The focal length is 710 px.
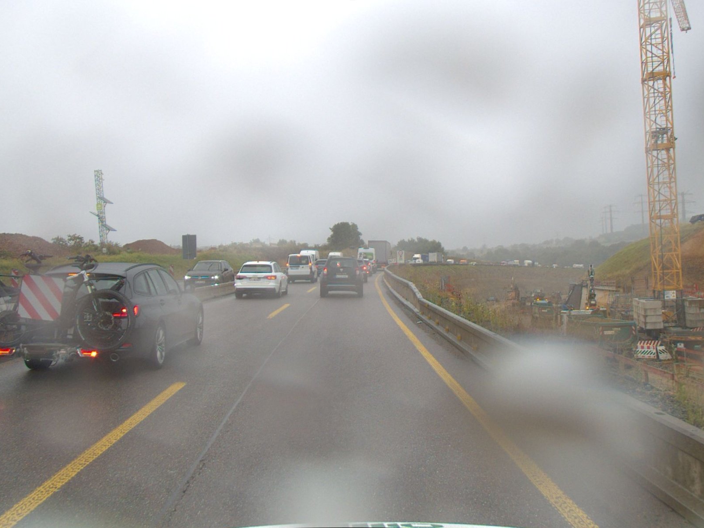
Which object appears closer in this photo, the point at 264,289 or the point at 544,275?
the point at 544,275

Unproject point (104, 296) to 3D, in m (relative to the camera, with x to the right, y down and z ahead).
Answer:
(-2.85, 0.35, 8.18)

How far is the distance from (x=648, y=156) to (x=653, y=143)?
62.2 inches

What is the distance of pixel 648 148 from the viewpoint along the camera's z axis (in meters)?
53.6

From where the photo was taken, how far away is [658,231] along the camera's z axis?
171 feet

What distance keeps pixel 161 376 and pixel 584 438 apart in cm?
501

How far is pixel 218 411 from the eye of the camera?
7.42 metres

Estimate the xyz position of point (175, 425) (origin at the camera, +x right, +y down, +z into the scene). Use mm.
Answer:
(-2115, 1844, 8526)

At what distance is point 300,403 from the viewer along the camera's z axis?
7.79 m

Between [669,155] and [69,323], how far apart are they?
5185cm

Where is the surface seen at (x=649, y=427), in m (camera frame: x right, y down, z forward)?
(2.46, 1.29, 5.90)

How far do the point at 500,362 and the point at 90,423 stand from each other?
4979 mm

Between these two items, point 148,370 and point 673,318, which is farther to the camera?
point 673,318

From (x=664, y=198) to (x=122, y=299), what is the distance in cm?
5071

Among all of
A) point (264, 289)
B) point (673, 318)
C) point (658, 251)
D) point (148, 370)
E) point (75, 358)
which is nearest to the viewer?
point (75, 358)

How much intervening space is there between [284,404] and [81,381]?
93.6 inches

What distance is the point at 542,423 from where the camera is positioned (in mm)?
6753

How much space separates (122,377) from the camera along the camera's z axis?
8481mm

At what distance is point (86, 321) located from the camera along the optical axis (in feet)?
26.5

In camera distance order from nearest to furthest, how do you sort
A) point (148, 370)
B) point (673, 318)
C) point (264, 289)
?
1. point (148, 370)
2. point (264, 289)
3. point (673, 318)

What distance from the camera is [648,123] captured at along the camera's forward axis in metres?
52.5

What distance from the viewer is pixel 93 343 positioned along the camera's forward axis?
26.9ft

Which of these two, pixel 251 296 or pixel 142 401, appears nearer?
pixel 142 401
